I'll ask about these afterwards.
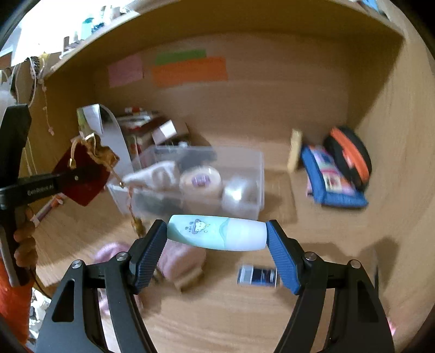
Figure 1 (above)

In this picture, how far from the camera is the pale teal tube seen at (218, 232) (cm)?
10.8

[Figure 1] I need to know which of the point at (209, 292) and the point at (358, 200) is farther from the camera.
point at (358, 200)

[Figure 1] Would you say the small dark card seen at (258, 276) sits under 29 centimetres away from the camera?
yep

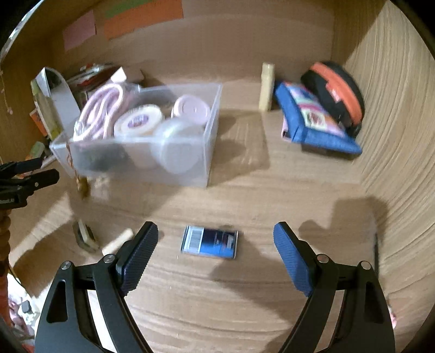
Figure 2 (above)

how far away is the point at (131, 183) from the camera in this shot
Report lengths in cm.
20.5

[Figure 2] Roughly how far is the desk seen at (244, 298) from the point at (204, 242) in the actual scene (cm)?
6.3

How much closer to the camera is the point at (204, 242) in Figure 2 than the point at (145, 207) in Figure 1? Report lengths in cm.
11.3

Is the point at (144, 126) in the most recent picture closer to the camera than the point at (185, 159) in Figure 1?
yep

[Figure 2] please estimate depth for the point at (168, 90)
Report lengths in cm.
24.6

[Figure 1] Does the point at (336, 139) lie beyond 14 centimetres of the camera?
yep

